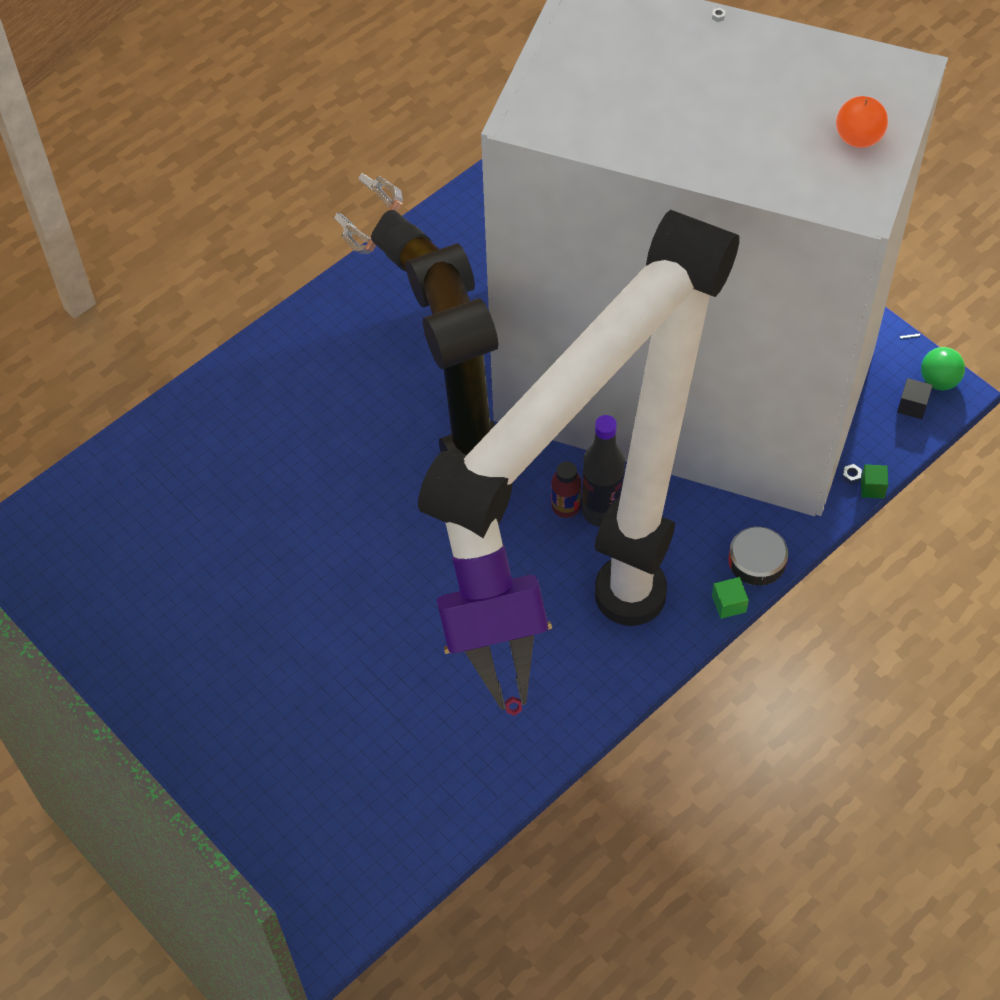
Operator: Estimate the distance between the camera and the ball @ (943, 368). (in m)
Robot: 2.84
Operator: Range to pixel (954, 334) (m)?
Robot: 4.09
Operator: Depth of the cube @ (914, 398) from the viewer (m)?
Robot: 2.83
